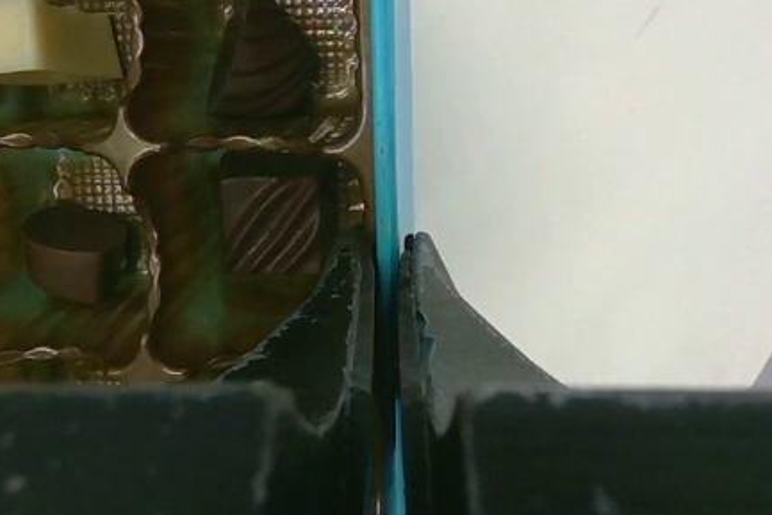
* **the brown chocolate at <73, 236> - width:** 2.2 cm
